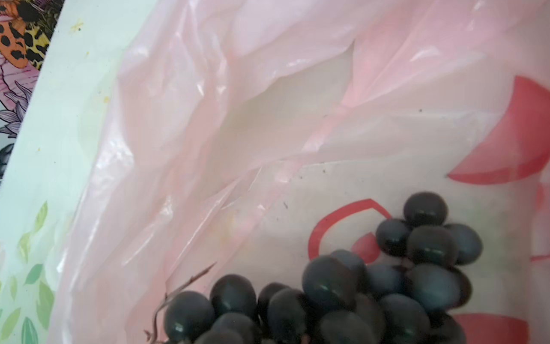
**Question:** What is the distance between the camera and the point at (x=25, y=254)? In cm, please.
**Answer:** 25.0 cm

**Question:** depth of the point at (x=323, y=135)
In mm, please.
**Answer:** 193 mm

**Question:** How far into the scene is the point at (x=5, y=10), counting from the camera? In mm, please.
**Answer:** 342 mm

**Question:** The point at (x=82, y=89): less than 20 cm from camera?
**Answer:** no

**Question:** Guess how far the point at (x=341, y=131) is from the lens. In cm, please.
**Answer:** 19.0 cm

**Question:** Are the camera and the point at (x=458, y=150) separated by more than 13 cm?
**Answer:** yes

